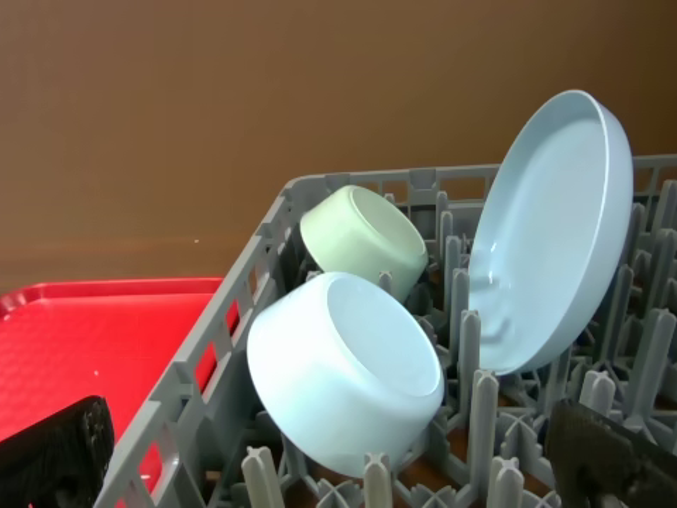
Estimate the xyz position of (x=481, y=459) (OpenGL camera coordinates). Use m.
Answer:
(0.078, -0.112, -0.249)

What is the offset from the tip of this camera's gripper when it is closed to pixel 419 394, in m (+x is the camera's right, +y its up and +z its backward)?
(0.043, -0.037, -0.140)

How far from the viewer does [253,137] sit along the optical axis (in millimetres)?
591

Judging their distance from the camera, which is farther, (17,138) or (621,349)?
(17,138)

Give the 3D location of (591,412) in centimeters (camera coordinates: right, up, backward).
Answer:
(4.6, -2.9, -8.4)

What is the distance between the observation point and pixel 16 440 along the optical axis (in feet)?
0.227

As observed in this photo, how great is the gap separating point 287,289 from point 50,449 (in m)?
0.369

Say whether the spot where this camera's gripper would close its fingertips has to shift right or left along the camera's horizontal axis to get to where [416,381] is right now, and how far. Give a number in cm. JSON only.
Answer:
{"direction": "right", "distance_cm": 4.3}

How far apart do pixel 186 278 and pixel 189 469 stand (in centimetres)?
29.6

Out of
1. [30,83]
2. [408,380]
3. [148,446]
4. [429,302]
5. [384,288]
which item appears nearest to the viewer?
[148,446]

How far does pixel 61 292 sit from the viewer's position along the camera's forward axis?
52.1cm

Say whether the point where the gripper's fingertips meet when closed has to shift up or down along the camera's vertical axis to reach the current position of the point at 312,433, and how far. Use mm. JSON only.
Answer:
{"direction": "down", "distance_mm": 51}

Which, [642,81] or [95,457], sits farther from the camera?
[642,81]

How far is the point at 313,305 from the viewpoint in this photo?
0.238 meters

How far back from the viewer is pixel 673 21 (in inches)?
19.42

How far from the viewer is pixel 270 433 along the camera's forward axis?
1.016 feet

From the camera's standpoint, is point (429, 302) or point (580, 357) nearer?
point (580, 357)

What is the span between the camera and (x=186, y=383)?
24.9 centimetres

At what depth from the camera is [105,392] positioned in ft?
1.213

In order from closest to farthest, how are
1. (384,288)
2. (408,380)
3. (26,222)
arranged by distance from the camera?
(408,380) → (384,288) → (26,222)

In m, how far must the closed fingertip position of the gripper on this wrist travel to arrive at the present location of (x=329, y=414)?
0.128

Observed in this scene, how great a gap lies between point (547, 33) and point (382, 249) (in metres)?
0.350

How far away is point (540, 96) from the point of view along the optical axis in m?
0.541

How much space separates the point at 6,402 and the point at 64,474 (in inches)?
14.99

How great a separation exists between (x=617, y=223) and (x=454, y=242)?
0.492ft

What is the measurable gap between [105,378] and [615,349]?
0.407 meters

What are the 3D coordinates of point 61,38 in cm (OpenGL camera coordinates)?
(-34.3, 26.7, -55.4)
